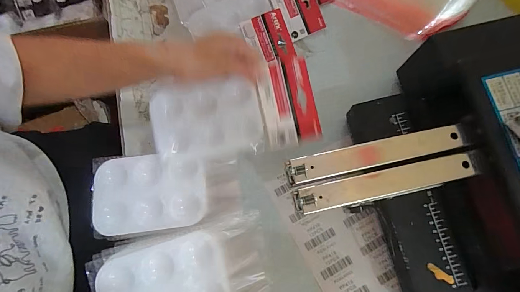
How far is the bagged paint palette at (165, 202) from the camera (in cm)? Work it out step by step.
Opposite edges: (91, 207), (238, 182)
Actual size: about 17.0 cm
Apparent size = sqrt((238 - 91)^2 + (207 - 182)^2) = 149 px
Focal length: about 280 px
Distance = focal length * actual size / apparent size = 280 * 17.0 / 149 = 31.9 cm
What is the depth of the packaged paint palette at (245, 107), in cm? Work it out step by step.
Opposite edges: (152, 135), (314, 98)
Actual size: about 19.7 cm
Apparent size = sqrt((314 - 152)^2 + (135 - 98)^2) = 166 px
Distance = focal length * actual size / apparent size = 280 * 19.7 / 166 = 33.2 cm
